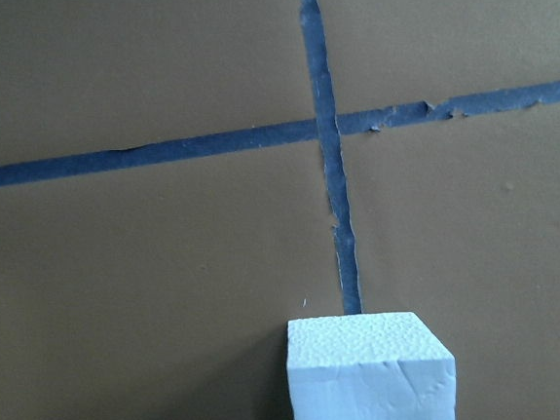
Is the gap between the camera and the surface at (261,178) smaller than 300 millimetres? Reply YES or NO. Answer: YES
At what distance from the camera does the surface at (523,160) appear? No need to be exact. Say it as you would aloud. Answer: two hundred eleven millimetres
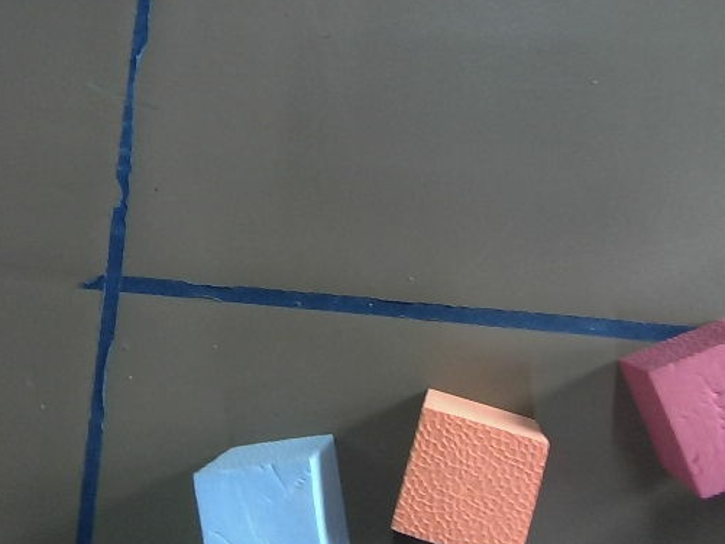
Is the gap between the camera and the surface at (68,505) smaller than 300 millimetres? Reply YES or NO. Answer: NO
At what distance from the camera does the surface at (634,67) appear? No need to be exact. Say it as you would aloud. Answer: three hundred sixty-five millimetres
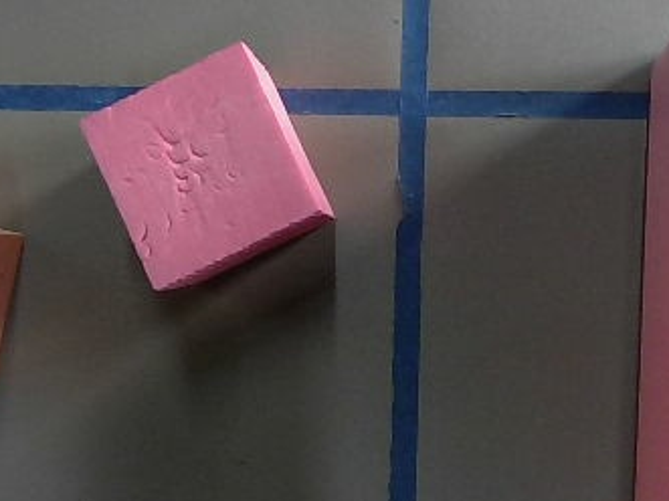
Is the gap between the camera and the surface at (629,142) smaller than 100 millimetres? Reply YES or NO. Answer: NO
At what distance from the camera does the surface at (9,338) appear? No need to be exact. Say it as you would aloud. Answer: three hundred sixty-six millimetres
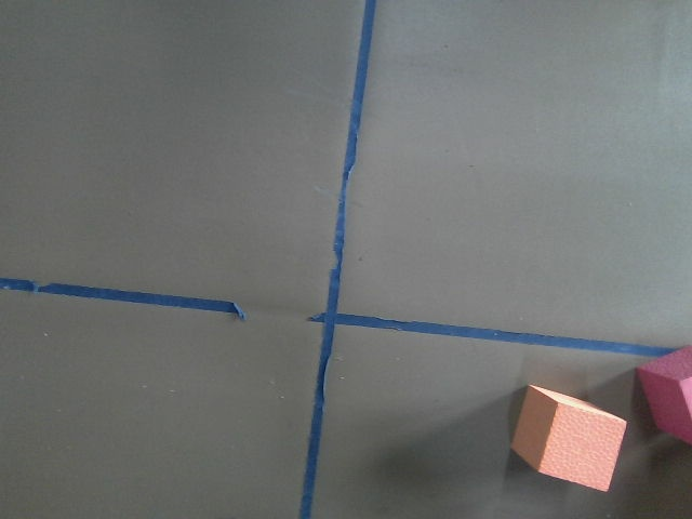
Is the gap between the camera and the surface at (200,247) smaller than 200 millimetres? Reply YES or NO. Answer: NO
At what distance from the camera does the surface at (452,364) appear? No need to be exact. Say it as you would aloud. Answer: four hundred sixty-five millimetres
